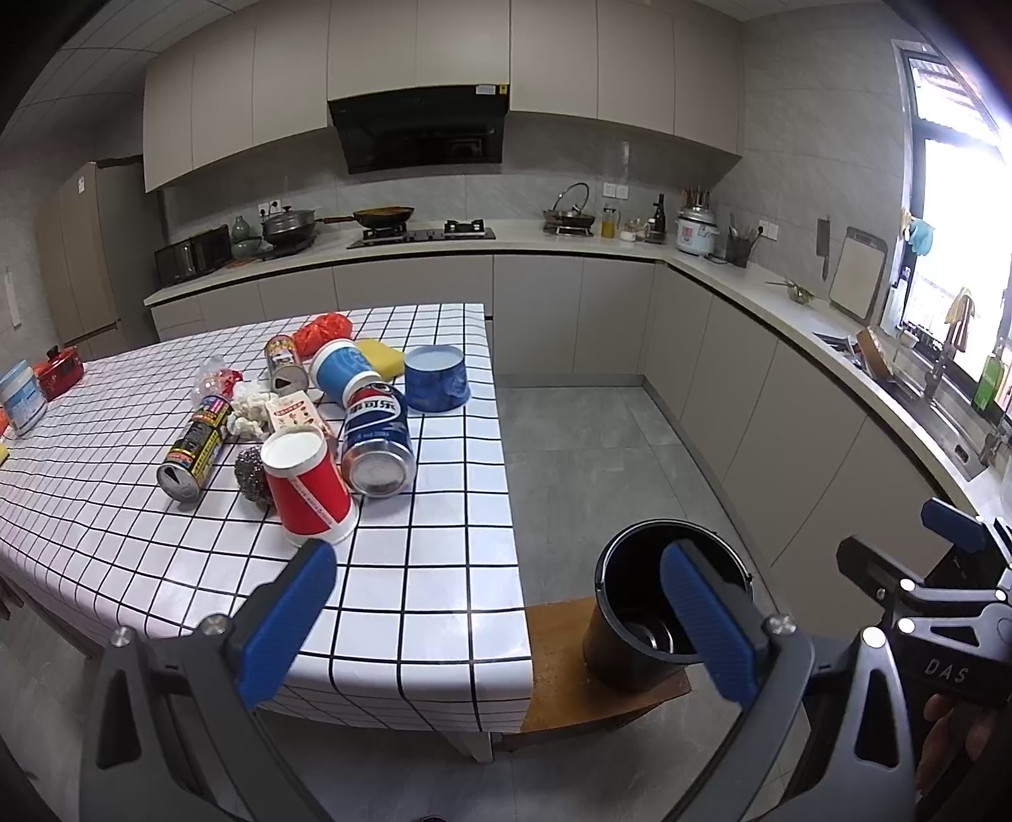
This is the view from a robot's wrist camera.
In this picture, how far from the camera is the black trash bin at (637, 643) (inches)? I'd say 15.5 in.
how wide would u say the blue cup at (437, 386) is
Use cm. Something like 6.9 cm.
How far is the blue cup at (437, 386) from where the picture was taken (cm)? The depth is 41.3 cm.
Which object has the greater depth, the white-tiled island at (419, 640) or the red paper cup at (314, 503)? Looks like the red paper cup.
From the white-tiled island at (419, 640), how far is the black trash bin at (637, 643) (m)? I'd say 0.306 m.
